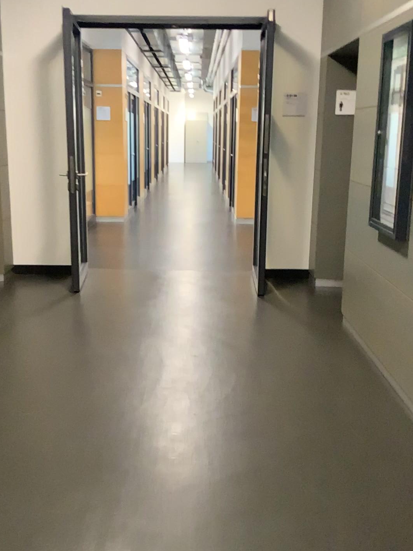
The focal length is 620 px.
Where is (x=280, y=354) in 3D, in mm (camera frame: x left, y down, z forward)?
(-480, 514, 4100)

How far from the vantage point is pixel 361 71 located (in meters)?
4.14

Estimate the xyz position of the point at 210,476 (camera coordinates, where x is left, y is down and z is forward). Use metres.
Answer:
(-0.01, 0.85, 2.65)

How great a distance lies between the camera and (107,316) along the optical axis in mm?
4782

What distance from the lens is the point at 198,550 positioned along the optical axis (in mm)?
2196

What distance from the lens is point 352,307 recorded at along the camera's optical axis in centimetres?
452

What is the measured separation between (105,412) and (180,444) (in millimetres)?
511

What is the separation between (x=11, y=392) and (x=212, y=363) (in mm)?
1229

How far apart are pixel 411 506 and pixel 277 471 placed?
546 millimetres

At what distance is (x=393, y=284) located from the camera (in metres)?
3.52

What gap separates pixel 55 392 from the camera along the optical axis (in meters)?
3.43

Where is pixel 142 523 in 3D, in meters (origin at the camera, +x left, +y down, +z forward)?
(0.24, 0.92, 2.33)

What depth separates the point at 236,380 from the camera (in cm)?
366

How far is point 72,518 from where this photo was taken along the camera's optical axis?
2.35m

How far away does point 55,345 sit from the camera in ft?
13.6

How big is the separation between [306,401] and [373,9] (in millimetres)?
2437
